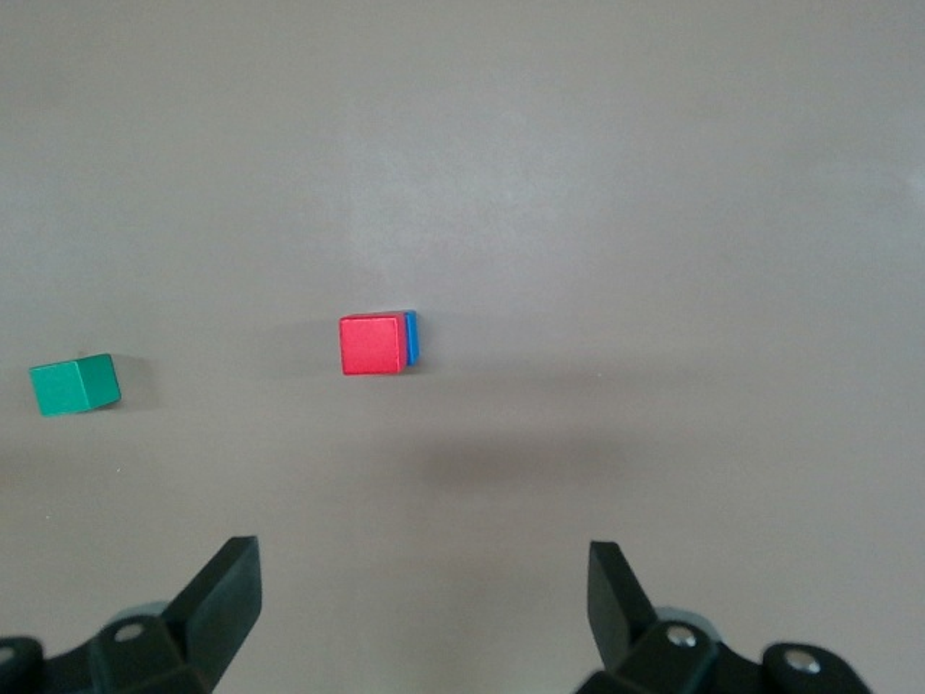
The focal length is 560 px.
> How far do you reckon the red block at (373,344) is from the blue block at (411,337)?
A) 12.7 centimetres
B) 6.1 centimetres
B)
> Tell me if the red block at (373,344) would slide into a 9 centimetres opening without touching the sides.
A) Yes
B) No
A)
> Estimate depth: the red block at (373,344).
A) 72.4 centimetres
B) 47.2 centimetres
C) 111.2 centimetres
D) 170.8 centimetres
B)
